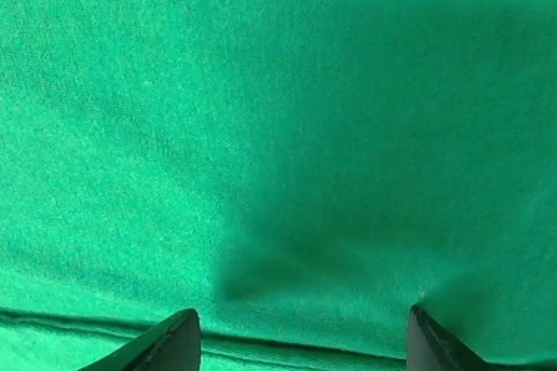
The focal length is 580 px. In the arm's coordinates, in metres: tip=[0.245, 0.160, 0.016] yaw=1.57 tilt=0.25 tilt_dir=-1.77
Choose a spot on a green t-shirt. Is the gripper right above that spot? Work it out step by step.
Green t-shirt: at (291, 121)
Spot straight below the gripper: (305, 310)
Error right in the image: about -0.002 m
Error up in the image: about 0.056 m
Image right, in the arm's axes = (cos(yaw), sin(yaw)) = (cos(1.57), sin(1.57)) = (0.001, 1.000)
Image up, in the arm's axes = (-sin(yaw), cos(yaw)) = (-1.000, 0.001)
Move = error right * image right + error up * image up = -0.002 * (0.001, 1.000) + 0.056 * (-1.000, 0.001) = (-0.056, -0.002) m
Goal = tip + move = (0.245, 0.160) + (-0.056, -0.002) = (0.189, 0.158) m
Distance to move = sqrt((-0.056)^2 + (-0.002)^2) = 0.056 m
Lined up (within 0.02 m)? 0.056 >= 0.02, so no
